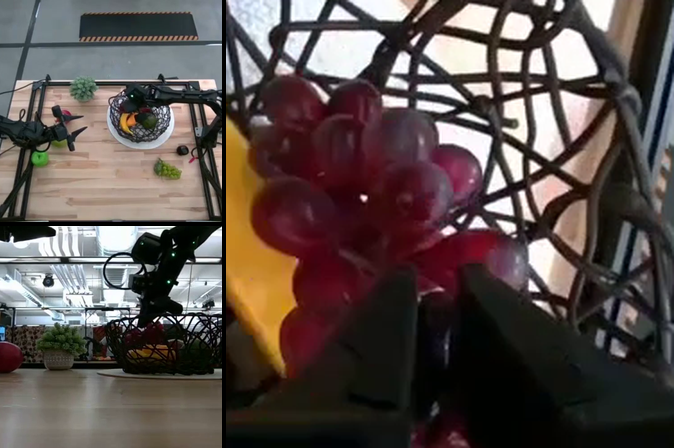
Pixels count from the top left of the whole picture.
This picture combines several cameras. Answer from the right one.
Tell me how far into the scene the point at <348, 235> sits, measured from the camera. (Unit: millimetres) Digits only. 121
In terms of distance to the camera, which is greater: the point at <350, 53> or the point at <443, 269>? point at <350, 53>
Give the depth of the point at <484, 258> relative to the camera. (Unit: millimetres) Digits only. 116
Calculate the distance from the point at <312, 58> to the point at <348, 235>. (Unit: millimetres) Digits only. 111
How distant is the point at <350, 53> from the point at <484, 258> (millimetres)? Digits only. 132
i need the depth for the point at <638, 407>
(Unit: millimetres) Digits only. 60
which of the point at <312, 58> and the point at <479, 317> does the camera see from farther away point at <312, 58>
